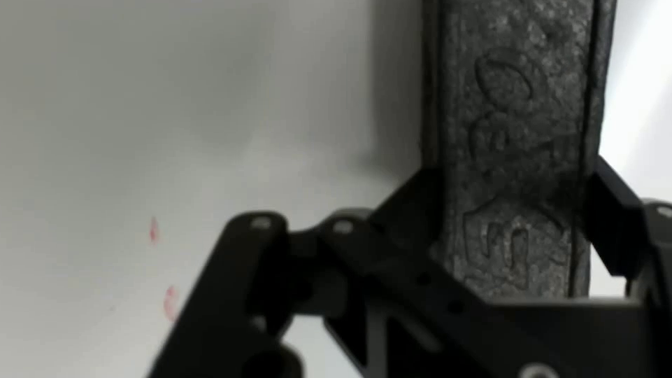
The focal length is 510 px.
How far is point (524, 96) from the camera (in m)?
0.142
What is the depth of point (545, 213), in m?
0.152
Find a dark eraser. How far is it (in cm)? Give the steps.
Position in the image: (519, 11)
Endpoints: (423, 125), (600, 130)
Apparent span = sqrt((600 - 423)^2 + (130 - 125)^2) = 177 px
Real span: about 5.1 cm
Distance from the camera = focal length * real span / apparent span = 510 * 5.1 / 177 = 14.7 cm
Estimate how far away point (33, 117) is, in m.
0.168
